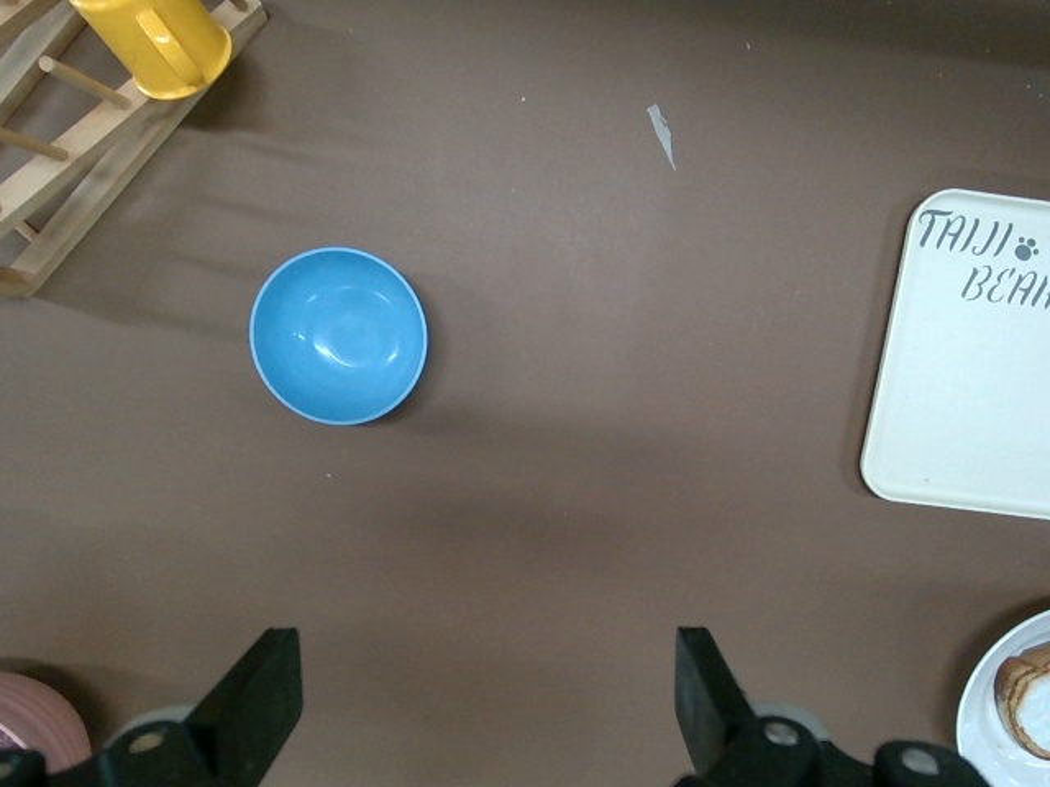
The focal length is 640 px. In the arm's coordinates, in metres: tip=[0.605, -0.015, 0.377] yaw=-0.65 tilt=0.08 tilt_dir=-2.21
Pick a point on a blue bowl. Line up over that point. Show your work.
Blue bowl: pixel (337, 332)
Going straight down, the gripper lands at: (518, 398)
Offset right in the picture ≈ -0.148 m
Offset up in the picture ≈ 0.061 m
Picture right, in the arm's axes = (cos(yaw), sin(yaw)) = (cos(-0.65), sin(-0.65)) = (0.796, -0.605)
Picture up, in the arm's axes = (-sin(yaw), cos(yaw)) = (0.605, 0.796)
Move = offset right × picture right + offset up × picture up = -0.148 × (0.796, -0.605) + 0.061 × (0.605, 0.796) = (-0.081, 0.138) m
Goal = tip + move = (0.605, -0.015) + (-0.081, 0.138) = (0.524, 0.123) m
Distance to move = √((-0.081)² + 0.138²) = 0.160 m
Already lined up (within 0.02 m)? 0.160 ≥ 0.02, so no
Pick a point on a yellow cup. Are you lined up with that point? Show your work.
Yellow cup: pixel (169, 41)
Going straight down, the gripper lands at: (518, 398)
Offset right in the picture ≈ -0.218 m
Offset up in the picture ≈ 0.255 m
Picture right, in the arm's axes = (cos(yaw), sin(yaw)) = (cos(-0.65), sin(-0.65)) = (0.796, -0.605)
Picture up, in the arm's axes = (-sin(yaw), cos(yaw)) = (0.605, 0.796)
Move = offset right × picture right + offset up × picture up = -0.218 × (0.796, -0.605) + 0.255 × (0.605, 0.796) = (-0.019, 0.335) m
Goal = tip + move = (0.605, -0.015) + (-0.019, 0.335) = (0.586, 0.320) m
Distance to move = √((-0.019)² + 0.335²) = 0.336 m
Lined up (within 0.02 m)? 0.336 ≥ 0.02, so no
